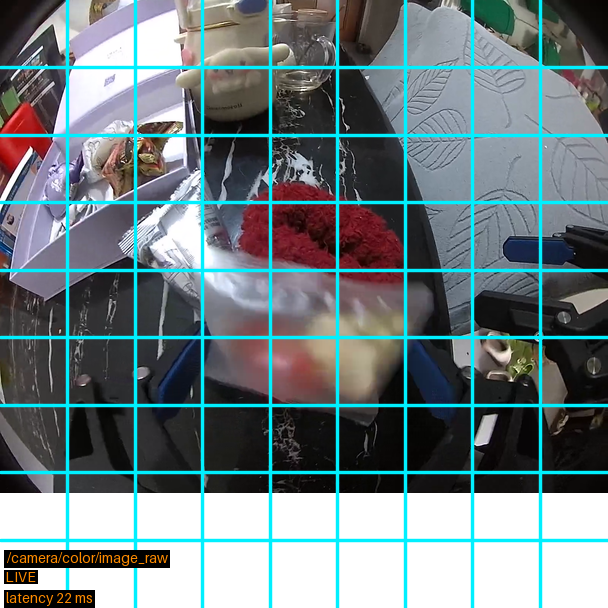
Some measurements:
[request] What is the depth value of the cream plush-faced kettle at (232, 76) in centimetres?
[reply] 14.6 cm
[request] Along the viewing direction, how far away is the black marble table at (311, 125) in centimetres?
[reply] 22.4 cm
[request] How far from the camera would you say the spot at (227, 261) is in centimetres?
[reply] 9.0 cm
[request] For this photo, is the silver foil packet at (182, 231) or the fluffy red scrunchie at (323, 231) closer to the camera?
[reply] the silver foil packet
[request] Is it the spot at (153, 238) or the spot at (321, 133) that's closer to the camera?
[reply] the spot at (153, 238)
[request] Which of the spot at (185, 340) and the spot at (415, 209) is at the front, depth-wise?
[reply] the spot at (185, 340)
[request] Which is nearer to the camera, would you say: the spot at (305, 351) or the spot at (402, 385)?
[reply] the spot at (305, 351)
